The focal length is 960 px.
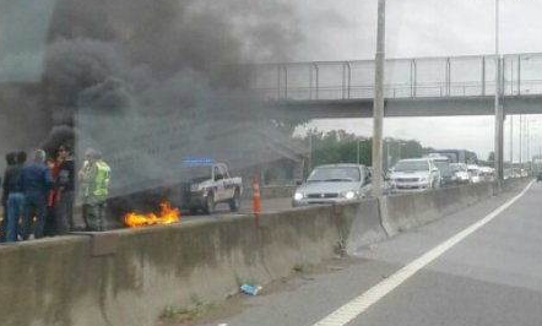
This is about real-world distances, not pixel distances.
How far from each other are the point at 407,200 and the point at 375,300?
12.2 m

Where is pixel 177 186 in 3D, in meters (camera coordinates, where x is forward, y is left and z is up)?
(23.62, 2.32, -0.59)

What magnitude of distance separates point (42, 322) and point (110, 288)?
3.61 feet

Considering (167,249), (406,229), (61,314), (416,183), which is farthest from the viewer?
(416,183)

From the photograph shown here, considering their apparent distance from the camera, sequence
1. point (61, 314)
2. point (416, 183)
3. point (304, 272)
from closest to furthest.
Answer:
point (61, 314), point (304, 272), point (416, 183)

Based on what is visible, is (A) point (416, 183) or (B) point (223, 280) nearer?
(B) point (223, 280)

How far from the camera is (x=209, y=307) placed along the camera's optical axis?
30.7 feet

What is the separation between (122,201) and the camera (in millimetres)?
20444

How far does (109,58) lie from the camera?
24.0 meters

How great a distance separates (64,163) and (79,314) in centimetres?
845

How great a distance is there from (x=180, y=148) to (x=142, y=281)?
660 inches

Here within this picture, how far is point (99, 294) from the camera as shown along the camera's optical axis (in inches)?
287

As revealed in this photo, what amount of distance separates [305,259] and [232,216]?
2693 millimetres

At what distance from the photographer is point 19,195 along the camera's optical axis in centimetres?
1402

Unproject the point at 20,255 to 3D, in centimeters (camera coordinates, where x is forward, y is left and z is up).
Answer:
(615, 163, -61)

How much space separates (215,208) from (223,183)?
0.77 m

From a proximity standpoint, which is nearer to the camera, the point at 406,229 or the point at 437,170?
the point at 406,229

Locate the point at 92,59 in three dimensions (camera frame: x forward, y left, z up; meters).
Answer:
(23.88, 4.51, 2.62)

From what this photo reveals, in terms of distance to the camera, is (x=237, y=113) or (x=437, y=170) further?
(x=437, y=170)

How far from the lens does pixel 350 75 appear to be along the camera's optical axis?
137ft

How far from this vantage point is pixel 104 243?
286 inches

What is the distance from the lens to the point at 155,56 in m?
25.5

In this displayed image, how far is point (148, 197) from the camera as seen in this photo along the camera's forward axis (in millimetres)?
21531
